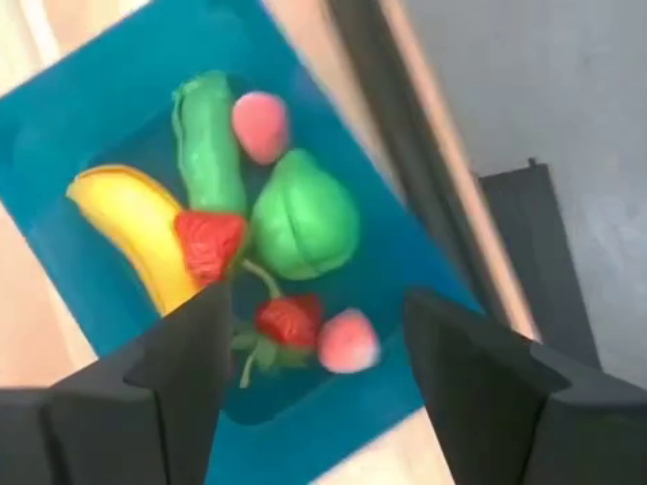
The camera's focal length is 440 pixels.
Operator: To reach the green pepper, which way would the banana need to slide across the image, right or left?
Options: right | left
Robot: right
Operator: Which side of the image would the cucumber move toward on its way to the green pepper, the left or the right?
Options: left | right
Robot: right
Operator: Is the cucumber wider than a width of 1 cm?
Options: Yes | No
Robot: Yes
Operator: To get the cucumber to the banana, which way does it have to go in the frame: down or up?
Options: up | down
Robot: down
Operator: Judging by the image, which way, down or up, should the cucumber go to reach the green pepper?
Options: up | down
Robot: down
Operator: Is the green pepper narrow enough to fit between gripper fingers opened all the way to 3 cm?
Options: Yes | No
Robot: No
